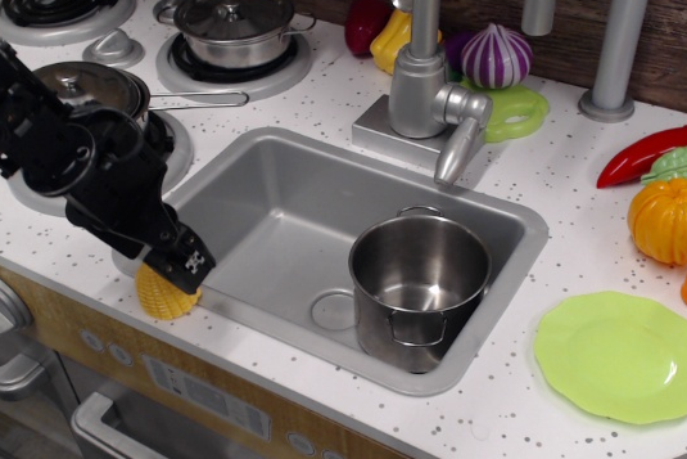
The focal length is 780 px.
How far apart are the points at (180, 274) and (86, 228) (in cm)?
6.9
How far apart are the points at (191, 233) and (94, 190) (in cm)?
5.5
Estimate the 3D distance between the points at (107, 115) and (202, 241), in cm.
8.3
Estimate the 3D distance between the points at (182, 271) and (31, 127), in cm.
11.1
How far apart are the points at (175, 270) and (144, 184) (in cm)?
4.8
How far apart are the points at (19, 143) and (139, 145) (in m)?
0.06
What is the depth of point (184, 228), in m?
0.42
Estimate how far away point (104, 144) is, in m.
0.38
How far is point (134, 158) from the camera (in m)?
0.40
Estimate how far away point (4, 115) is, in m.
0.35
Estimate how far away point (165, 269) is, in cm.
41.7
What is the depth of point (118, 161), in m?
0.40
